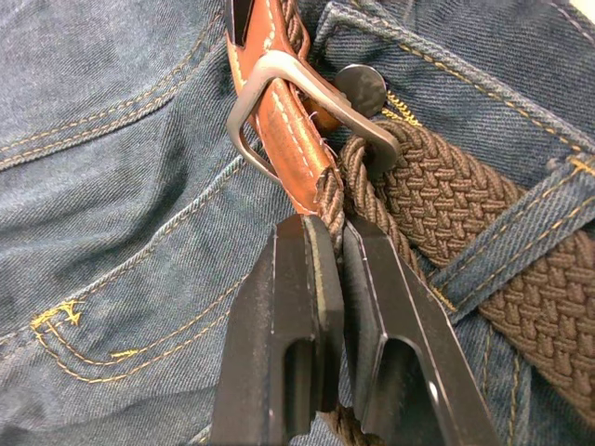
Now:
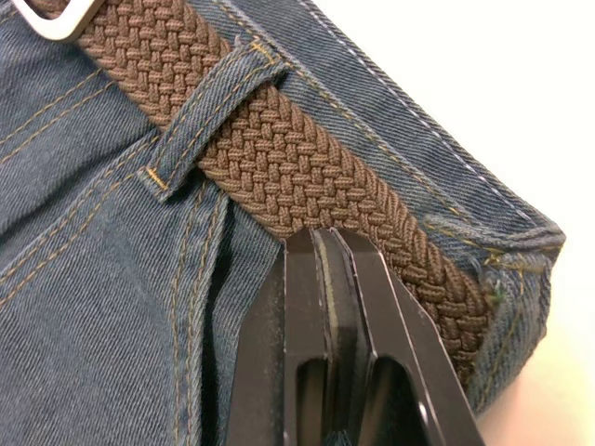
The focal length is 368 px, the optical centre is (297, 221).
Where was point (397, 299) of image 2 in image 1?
on the gripper
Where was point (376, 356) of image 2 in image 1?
on the gripper
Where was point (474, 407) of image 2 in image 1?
on the gripper
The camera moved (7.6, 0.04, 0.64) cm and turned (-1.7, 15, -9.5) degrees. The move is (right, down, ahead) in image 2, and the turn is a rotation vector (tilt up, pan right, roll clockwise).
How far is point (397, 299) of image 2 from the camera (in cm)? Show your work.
Match in image 1: it moves with the camera, so can't triangulate
Depth ≈ 6.4 cm
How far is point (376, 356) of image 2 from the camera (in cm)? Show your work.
Match in image 1: it moves with the camera, so can't triangulate
Depth ≈ 5.5 cm
